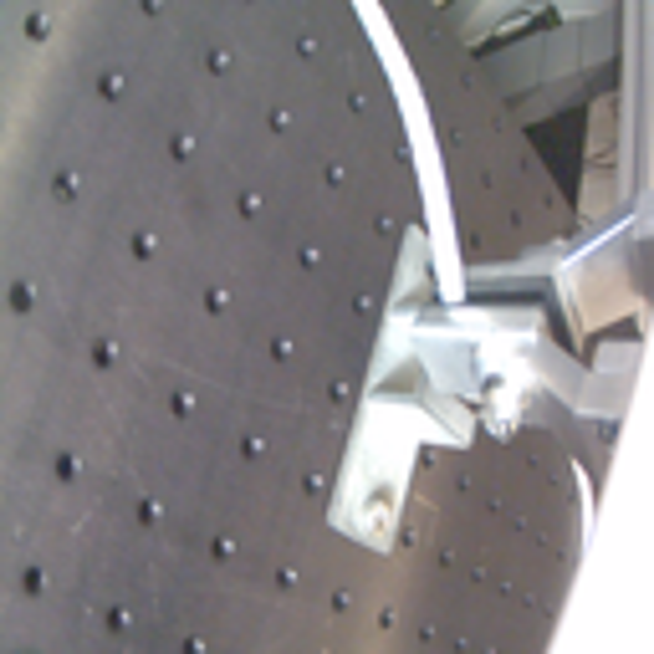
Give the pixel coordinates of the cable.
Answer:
(431, 176)

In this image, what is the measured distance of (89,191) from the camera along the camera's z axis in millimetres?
132

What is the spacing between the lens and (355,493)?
0.18m

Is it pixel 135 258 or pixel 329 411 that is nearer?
pixel 135 258

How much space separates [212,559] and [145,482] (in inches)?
1.07

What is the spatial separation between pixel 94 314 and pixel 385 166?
0.368ft

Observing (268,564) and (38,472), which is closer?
(38,472)

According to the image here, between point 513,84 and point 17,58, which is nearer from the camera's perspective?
point 17,58

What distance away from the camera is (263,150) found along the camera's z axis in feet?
0.54

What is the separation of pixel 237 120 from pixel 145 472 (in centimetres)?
8.3

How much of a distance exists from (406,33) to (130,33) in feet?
0.37

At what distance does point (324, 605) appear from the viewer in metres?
0.17

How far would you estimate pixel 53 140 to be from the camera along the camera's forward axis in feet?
0.41

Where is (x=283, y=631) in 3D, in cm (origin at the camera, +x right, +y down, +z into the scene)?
(-1.3, 7.4, 16.3)

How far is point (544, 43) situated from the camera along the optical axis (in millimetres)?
736

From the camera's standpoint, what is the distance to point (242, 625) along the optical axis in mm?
155

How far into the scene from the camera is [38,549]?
0.397 ft

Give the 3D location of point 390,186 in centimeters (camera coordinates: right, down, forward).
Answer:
(2.5, -3.9, 19.6)
